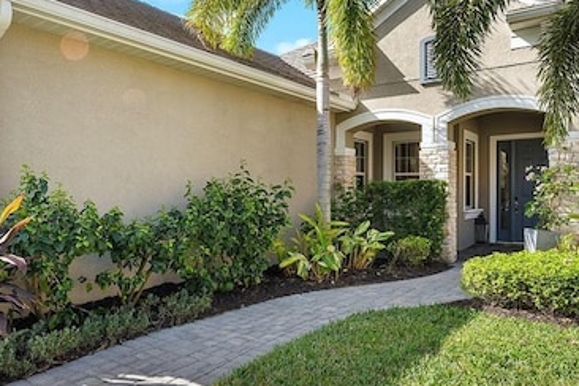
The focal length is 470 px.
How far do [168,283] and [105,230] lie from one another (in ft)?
7.91

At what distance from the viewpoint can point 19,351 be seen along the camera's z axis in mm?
4389

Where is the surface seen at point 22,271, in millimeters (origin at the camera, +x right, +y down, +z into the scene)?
(-2601, 766, 4281)

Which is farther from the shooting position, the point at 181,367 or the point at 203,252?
the point at 203,252

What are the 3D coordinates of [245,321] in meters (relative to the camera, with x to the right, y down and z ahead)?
(-0.59, 1.61, 6.00)

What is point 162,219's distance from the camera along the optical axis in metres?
6.28

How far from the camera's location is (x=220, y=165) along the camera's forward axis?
27.7 feet

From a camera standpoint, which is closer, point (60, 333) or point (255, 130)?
point (60, 333)

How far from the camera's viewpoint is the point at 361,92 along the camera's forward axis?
11.4m

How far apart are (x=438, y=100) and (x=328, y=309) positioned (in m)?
6.14

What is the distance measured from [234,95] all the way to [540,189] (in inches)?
231

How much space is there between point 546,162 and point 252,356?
1140 cm

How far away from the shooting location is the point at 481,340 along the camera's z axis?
521cm

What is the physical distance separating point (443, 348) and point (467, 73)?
5244 mm

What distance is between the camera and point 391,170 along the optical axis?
14016 millimetres

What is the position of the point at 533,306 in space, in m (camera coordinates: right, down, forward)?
(2.98, 1.40, 6.56)

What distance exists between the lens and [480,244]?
13937 mm

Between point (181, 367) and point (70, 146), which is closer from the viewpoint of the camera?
point (181, 367)

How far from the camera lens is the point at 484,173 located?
14079 millimetres

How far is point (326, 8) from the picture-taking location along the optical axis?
8.47 metres

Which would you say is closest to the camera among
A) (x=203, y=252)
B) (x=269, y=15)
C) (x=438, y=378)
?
(x=438, y=378)

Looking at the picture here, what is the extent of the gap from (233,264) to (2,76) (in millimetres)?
4151

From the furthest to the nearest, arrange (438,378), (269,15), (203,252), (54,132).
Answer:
(269,15), (203,252), (54,132), (438,378)
